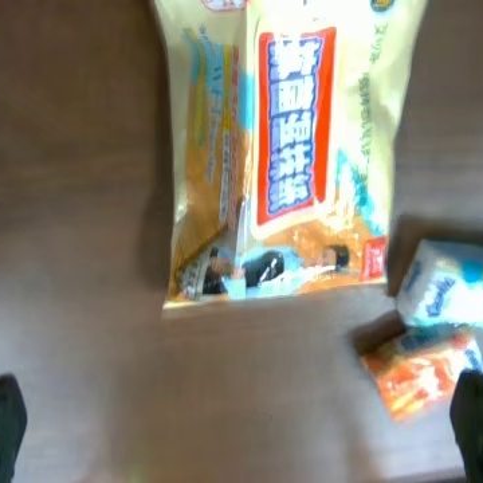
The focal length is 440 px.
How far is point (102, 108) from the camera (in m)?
0.212
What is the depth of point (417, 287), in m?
0.267
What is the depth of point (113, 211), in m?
0.238
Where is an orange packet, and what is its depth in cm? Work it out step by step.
Location: (417, 362)
Edge pixels: (378, 389), (474, 340)
Apparent size = √((474 - 378)² + (389 - 340)²) = 108 px
Actual size ≈ 7.4 cm
Distance from the camera = focal length × actual size / apparent size = 440 × 7.4 / 108 = 30.1 cm
